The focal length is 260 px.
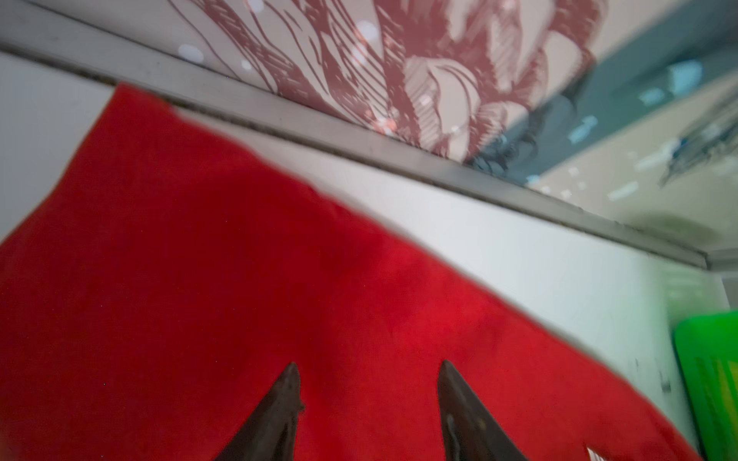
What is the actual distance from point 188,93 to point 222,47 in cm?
3.0

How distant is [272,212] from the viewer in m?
0.123

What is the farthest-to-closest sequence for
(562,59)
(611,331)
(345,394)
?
(611,331), (562,59), (345,394)

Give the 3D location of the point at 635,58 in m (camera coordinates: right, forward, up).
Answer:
(0.152, 0.146, 0.088)

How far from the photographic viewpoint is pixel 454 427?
7.8 centimetres

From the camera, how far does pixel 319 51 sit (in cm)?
14.1

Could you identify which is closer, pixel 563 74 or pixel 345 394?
pixel 345 394

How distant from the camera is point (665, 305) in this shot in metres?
0.322

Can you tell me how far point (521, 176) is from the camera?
0.252 m

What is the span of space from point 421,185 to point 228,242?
0.122 metres

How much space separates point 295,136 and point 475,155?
15.3 cm

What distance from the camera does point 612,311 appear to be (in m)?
0.259

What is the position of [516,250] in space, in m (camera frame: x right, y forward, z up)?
(0.120, 0.208, -0.019)

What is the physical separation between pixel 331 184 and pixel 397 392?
0.107m

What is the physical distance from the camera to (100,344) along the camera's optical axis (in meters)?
0.090

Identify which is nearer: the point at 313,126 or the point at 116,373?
the point at 116,373

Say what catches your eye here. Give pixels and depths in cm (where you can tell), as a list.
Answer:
- green basket (710, 379)
- red shorts (239, 279): 11.1 cm

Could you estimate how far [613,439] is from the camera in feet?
0.690
